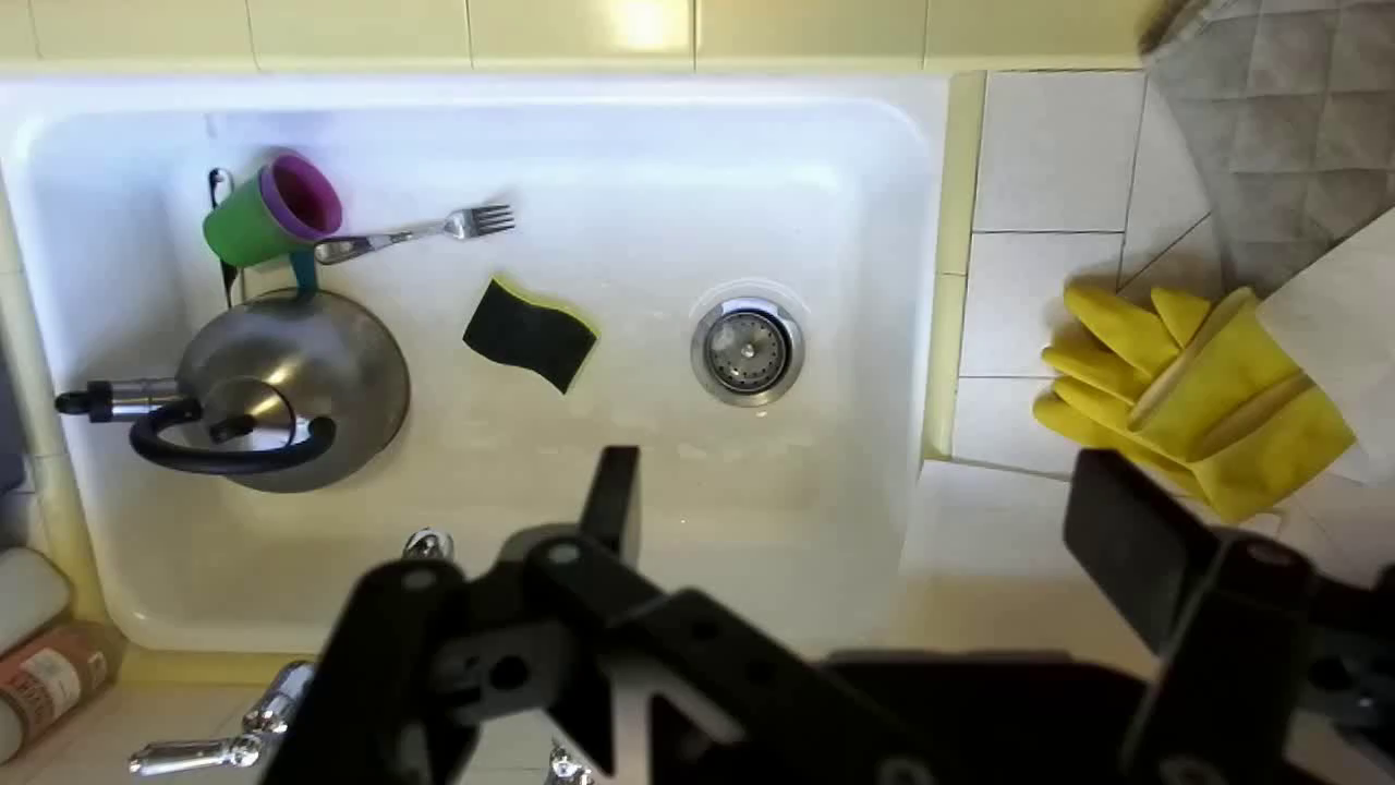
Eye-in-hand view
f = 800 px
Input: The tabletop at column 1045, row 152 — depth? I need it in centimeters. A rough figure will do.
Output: 57 cm.
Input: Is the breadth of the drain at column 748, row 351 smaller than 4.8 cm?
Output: No.
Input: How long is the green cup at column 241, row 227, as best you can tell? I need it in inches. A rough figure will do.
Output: 5 in.
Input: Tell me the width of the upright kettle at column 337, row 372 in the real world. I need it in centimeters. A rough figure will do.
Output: 16 cm.
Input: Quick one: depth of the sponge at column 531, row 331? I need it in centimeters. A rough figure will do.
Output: 79 cm.
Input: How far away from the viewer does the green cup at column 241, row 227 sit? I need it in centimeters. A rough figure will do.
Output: 71 cm.
